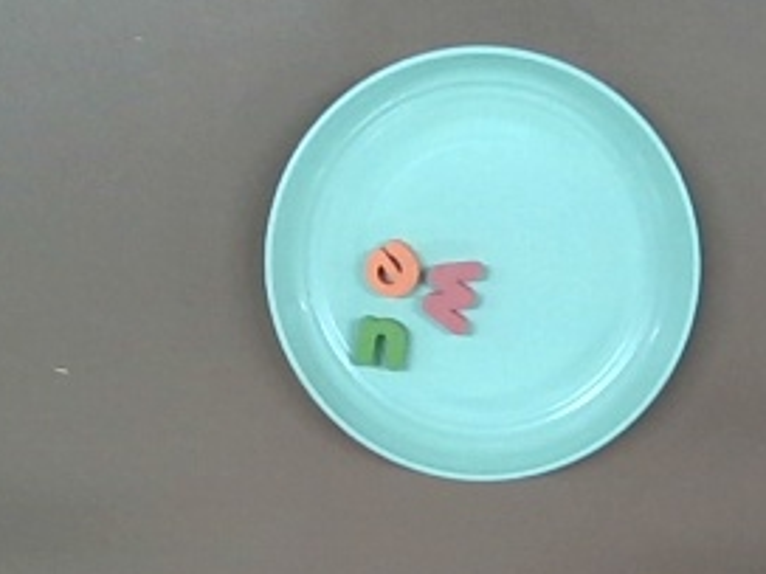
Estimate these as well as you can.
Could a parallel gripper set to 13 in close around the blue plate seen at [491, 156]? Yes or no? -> yes
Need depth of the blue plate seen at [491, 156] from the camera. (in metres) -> 0.502 m
